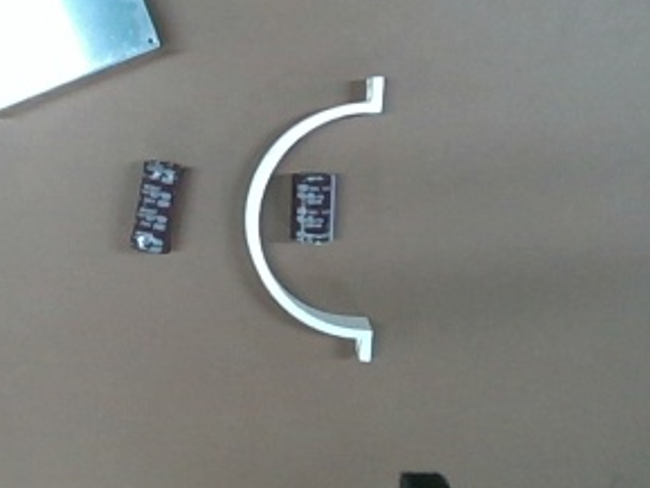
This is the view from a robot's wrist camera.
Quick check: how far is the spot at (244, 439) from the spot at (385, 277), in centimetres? 15.9 centimetres
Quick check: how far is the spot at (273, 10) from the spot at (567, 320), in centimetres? 31.4 centimetres
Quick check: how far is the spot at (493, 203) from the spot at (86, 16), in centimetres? 31.8 centimetres
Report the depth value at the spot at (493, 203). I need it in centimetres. 65.5 centimetres
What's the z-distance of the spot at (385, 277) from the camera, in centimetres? 65.1 centimetres
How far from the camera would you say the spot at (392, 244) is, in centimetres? 64.8 centimetres
